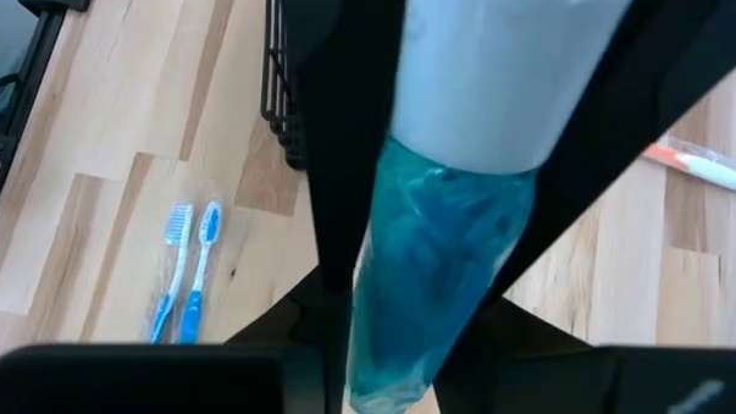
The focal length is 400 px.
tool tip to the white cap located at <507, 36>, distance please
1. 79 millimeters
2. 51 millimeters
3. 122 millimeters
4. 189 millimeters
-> 1
